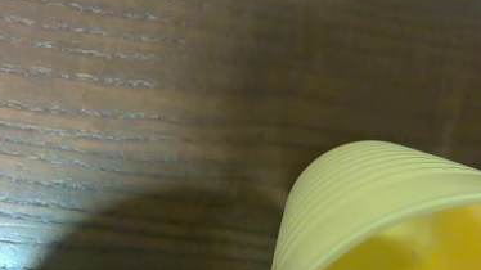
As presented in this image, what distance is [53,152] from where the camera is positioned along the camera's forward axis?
14.5 centimetres

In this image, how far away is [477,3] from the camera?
16.1cm

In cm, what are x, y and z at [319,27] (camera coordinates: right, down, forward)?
(2.9, -3.9, 15.4)

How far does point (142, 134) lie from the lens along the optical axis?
14.8 cm

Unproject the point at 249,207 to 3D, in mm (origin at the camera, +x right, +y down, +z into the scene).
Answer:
(3, 27, 154)

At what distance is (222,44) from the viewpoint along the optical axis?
0.493 ft

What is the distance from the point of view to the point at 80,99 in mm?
145

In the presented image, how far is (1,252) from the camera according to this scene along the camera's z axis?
0.145 m

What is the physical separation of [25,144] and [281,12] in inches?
3.92

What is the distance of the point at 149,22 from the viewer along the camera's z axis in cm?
14.7

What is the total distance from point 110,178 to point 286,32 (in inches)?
3.20

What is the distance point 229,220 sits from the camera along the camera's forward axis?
154 millimetres

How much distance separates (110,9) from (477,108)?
144 mm

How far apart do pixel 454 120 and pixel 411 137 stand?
1.9cm

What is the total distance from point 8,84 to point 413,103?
14.5cm

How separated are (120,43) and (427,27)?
0.376ft

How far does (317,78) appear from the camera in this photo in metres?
0.155

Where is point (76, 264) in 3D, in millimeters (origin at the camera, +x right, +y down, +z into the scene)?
(-57, 46, 148)
